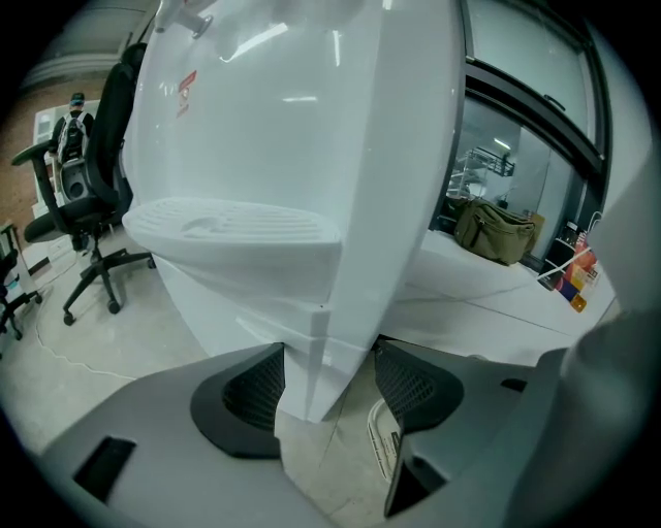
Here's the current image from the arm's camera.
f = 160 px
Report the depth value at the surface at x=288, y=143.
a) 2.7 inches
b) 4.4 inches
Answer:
a)
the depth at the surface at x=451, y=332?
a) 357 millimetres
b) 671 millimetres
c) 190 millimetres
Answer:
a)
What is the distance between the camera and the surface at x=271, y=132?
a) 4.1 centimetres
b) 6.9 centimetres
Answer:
b)
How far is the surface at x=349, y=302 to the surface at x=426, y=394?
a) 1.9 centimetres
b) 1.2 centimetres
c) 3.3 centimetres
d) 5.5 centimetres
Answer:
d)
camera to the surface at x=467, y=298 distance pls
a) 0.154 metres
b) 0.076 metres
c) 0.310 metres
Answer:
c)
